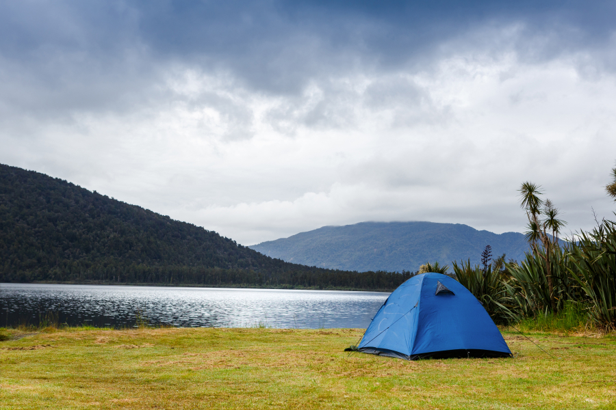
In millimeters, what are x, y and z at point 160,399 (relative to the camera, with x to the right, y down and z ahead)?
(-2285, 3016, 6891)

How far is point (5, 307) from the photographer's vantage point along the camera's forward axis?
38.5 meters

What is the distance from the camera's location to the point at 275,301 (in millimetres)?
72250

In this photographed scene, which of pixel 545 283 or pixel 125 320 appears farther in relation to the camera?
pixel 125 320

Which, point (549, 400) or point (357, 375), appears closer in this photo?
point (549, 400)

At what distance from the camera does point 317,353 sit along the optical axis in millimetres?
12141

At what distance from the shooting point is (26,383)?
7.93m

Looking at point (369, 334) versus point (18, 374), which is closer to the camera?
point (18, 374)

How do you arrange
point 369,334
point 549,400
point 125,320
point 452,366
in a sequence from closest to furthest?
point 549,400 → point 452,366 → point 369,334 → point 125,320

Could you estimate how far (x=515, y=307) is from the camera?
18250 millimetres

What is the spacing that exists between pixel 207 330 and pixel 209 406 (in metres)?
13.3

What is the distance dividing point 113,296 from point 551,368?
210ft

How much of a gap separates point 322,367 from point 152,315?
30696 mm

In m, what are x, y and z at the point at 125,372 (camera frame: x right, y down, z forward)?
(-3.94, 3.63, 9.62)

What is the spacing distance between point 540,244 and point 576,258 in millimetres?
3395

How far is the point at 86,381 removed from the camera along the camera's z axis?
8.56 metres

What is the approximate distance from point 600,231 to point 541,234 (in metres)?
2.42

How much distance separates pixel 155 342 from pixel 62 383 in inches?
292

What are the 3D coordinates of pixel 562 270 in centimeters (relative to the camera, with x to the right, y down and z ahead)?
(942, 242, 1644)

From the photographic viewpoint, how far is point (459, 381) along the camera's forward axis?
8.05m

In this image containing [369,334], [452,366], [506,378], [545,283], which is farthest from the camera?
[545,283]

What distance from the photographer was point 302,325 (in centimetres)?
3147

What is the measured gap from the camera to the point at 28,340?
48.8 ft
